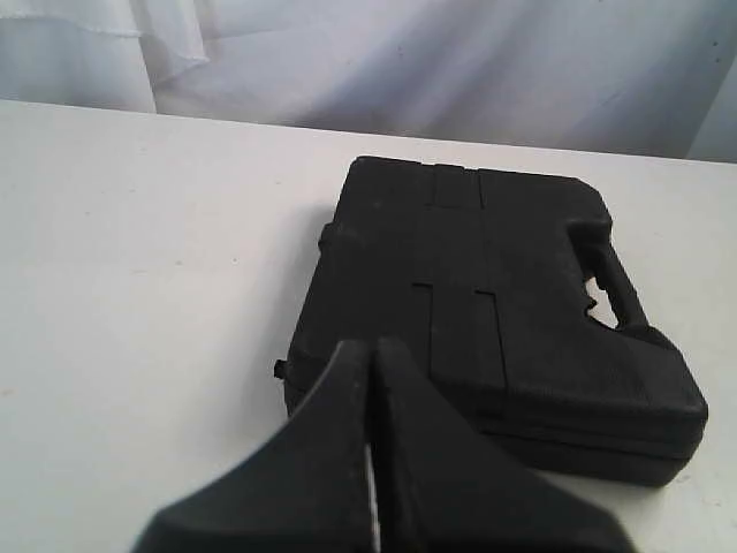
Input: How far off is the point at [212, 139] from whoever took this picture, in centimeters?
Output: It's 62.5 cm away.
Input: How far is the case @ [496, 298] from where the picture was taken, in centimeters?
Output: The depth is 33.8 cm.
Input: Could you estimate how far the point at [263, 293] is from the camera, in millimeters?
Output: 414 mm from the camera.
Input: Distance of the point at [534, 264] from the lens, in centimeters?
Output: The depth is 37.0 cm.
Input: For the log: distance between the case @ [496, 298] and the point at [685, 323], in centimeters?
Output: About 17.8 cm apart.
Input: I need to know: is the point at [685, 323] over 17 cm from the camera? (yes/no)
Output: yes
